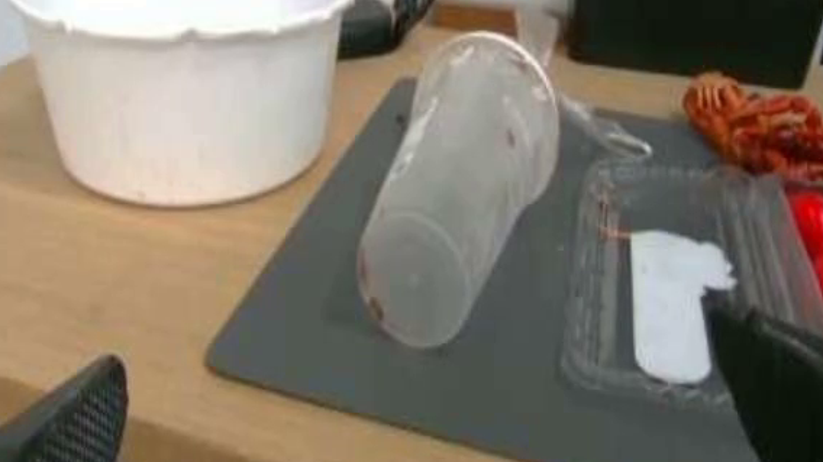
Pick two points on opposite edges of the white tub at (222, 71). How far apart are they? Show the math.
Actual size ≈ 17.9 cm
Opposite edges: (38, 71), (332, 71)
Size in the image = 332 − 38 = 294 px
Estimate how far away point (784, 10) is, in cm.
66.2
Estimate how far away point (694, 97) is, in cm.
58.0
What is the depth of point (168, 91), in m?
0.399
